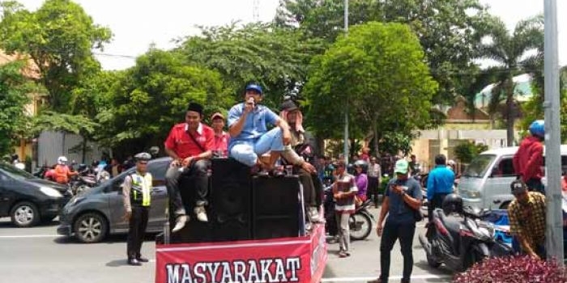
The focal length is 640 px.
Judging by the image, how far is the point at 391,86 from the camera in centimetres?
2347

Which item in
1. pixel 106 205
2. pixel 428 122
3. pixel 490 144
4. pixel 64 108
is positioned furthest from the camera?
pixel 490 144

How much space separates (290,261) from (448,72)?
27101 mm

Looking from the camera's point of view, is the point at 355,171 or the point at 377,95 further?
the point at 377,95

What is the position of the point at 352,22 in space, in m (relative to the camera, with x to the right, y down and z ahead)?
(3.48, -6.01, 32.09)

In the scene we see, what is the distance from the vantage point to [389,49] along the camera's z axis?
23141 millimetres

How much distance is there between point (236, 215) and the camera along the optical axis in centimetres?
623

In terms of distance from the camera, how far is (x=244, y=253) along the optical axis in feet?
19.9

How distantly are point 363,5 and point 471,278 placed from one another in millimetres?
28218

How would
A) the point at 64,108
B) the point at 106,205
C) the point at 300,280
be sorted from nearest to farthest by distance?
the point at 300,280
the point at 106,205
the point at 64,108

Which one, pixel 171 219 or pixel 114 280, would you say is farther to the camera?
pixel 114 280

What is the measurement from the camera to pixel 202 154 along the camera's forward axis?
6.58 m

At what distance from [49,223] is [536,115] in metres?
32.7

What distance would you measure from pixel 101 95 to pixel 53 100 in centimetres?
554

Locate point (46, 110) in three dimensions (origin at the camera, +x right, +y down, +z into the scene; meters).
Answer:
(-11.77, -1.55, 31.67)

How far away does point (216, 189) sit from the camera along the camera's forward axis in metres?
6.25

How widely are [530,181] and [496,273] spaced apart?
13.5ft

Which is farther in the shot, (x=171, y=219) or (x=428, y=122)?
(x=428, y=122)

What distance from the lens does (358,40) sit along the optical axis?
931 inches

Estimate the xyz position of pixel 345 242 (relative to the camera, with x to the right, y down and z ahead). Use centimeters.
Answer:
(104, 170, 1073)

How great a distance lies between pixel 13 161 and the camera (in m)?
24.1

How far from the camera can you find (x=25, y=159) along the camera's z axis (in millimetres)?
36625

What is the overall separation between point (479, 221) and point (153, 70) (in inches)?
730
